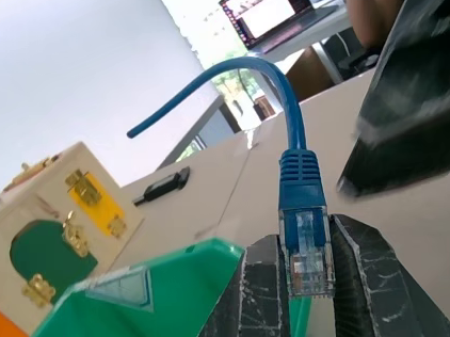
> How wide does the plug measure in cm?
Somewhere near 1.1 centimeters.
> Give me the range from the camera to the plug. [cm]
Somewhere near 9.5 centimeters.
